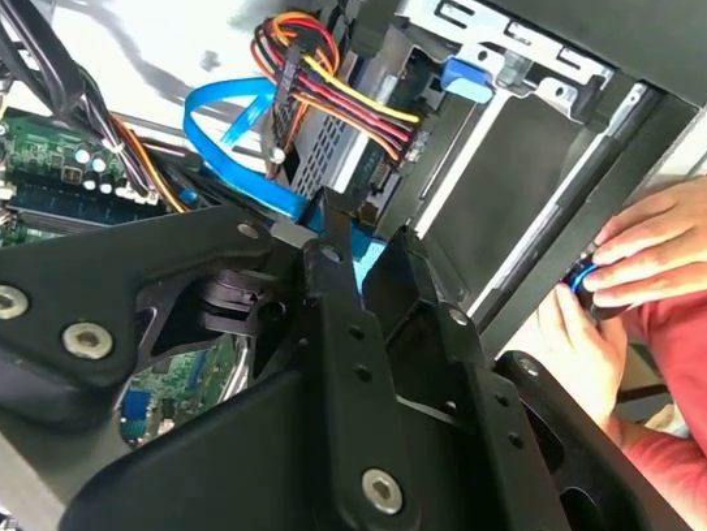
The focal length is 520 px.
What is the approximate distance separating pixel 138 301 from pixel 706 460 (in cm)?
76.8

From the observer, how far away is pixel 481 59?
0.171 m

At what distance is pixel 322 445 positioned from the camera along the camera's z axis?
0.070m

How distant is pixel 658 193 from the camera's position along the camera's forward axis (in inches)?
18.47

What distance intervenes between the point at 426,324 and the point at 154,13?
0.822ft

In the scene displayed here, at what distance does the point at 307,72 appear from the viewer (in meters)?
0.169

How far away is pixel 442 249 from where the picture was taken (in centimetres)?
30.5

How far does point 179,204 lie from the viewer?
0.921 feet

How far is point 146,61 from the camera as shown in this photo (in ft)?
0.954

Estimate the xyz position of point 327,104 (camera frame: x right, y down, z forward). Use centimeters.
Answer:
(-0.9, -5.5, 17.6)

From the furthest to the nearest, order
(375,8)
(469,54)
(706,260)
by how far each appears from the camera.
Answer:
1. (706,260)
2. (469,54)
3. (375,8)

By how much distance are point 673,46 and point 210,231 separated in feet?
0.527

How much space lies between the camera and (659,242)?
0.434 m

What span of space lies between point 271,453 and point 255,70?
0.282 meters

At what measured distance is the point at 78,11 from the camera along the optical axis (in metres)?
0.266

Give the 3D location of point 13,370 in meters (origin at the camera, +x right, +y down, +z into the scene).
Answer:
(-0.042, 0.013, 0.062)

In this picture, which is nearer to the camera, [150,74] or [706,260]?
[150,74]

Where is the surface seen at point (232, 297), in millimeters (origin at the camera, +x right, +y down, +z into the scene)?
(-26, 7, 109)

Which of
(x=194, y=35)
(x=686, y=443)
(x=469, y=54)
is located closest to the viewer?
(x=469, y=54)

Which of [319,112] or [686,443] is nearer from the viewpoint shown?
[319,112]

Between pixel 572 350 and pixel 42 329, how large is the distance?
0.520 m

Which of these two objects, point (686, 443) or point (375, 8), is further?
point (686, 443)

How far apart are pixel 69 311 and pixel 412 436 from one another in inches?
2.25
